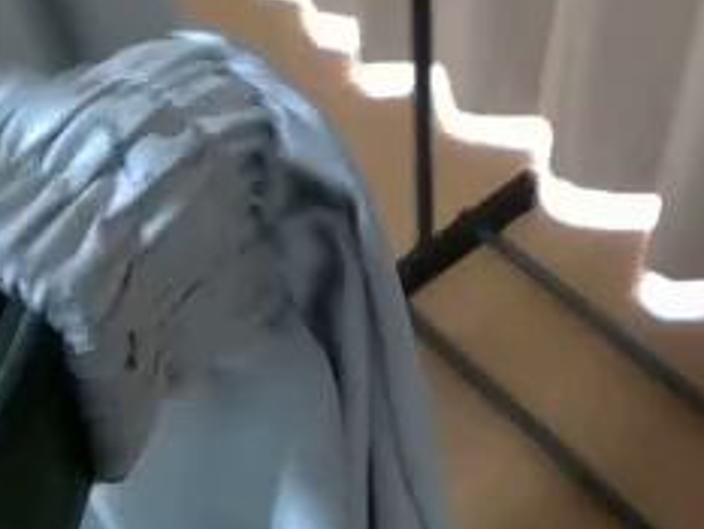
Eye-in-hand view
Prompt: I'd like the distance from the camera to the spot at (418, 161).
Response: Approx. 50.4 inches.

Prompt: Estimate how far the spot at (617, 152) lies from the spot at (648, 430) in the physical scene.
Response: Approx. 12.8 inches.

Prompt: Work out how far the spot at (418, 161) is from the spot at (509, 352).
Response: Approx. 11.5 inches.

